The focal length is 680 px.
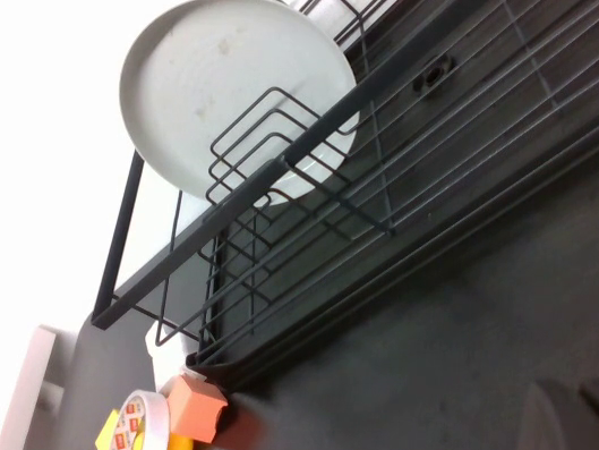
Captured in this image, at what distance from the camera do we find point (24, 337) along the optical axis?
38.00 inches

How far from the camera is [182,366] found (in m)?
0.575

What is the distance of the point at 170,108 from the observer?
554 mm

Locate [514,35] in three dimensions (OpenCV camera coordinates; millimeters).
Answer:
(151, -133, 491)

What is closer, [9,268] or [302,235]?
[302,235]

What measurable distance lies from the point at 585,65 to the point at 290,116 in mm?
207

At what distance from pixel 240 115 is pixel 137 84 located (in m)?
0.083

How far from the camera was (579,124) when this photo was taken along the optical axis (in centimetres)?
40.3

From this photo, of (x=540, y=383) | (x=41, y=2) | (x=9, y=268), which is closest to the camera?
(x=540, y=383)

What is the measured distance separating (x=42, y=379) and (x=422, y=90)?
696mm

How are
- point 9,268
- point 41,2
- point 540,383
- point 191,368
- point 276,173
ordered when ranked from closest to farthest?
1. point 540,383
2. point 276,173
3. point 191,368
4. point 41,2
5. point 9,268

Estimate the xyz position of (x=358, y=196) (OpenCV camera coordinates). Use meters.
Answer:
(0.046, -0.022, 0.534)

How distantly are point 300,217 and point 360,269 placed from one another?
0.110 meters

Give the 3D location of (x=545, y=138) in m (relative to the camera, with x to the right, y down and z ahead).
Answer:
(0.147, -0.052, 0.417)

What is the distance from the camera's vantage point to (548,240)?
1.263 ft

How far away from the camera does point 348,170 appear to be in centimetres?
56.4

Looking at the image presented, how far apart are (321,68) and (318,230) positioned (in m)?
0.126

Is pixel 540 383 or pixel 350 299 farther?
pixel 350 299

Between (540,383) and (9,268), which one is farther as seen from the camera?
(9,268)

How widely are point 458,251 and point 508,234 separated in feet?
0.116

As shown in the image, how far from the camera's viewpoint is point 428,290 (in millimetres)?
436

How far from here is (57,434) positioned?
762mm

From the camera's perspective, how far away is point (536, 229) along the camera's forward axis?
395 millimetres
